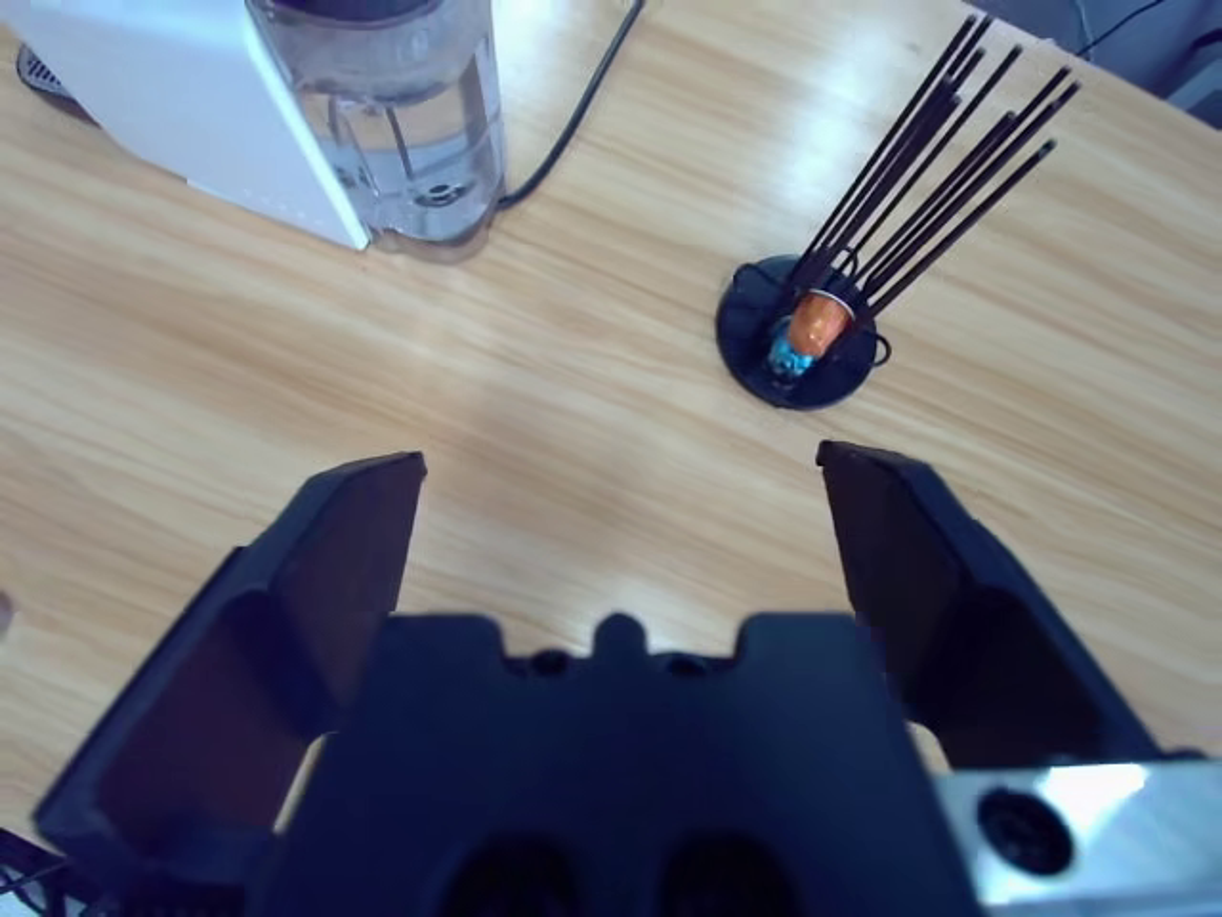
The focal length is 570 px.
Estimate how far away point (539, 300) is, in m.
0.373
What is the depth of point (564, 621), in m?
0.335
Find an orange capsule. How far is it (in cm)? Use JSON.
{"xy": [821, 316], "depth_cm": 30.8}
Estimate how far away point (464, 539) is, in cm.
33.8
